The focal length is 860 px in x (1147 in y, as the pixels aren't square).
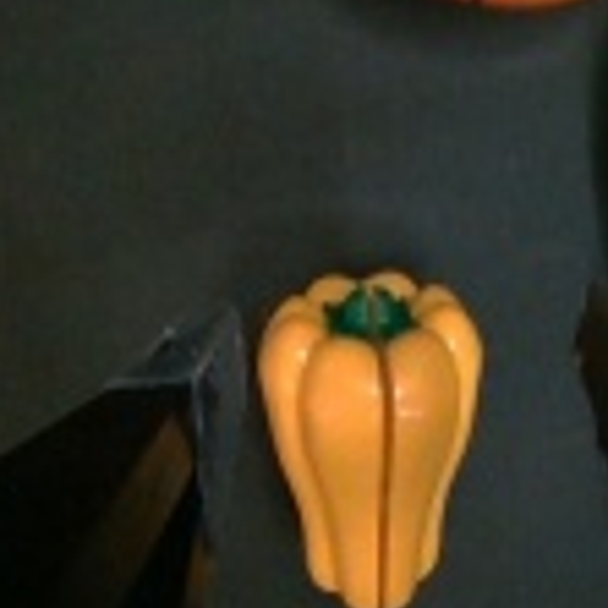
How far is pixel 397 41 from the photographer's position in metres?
0.219

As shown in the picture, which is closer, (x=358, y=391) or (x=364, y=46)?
(x=358, y=391)

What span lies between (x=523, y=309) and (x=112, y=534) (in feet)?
0.519

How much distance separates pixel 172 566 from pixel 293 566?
11.3 centimetres

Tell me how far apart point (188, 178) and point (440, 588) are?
105mm

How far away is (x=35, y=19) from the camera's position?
0.215 m

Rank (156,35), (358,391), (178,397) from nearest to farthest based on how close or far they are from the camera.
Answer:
1. (178,397)
2. (358,391)
3. (156,35)

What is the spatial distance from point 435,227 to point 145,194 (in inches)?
2.94

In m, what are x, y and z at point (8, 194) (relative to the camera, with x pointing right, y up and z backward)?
(-0.073, 0.021, -0.218)

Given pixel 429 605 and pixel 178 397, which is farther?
pixel 429 605

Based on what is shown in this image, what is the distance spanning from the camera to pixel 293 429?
7.70 inches

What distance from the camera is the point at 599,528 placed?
0.233 metres

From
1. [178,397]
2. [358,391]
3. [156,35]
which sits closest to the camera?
[178,397]

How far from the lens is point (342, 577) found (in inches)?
8.01

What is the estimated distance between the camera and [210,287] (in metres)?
0.222

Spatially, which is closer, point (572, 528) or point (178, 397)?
point (178, 397)

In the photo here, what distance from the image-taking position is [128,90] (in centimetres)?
21.7

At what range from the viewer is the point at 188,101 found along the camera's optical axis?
8.59 inches

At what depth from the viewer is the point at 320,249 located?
0.223m

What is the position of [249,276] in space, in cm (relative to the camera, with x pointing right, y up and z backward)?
(-1.4, 0.5, -22.2)

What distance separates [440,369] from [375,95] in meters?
0.062

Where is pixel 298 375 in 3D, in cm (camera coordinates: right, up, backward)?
(-0.1, -1.2, -19.3)

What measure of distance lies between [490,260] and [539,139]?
0.027 m
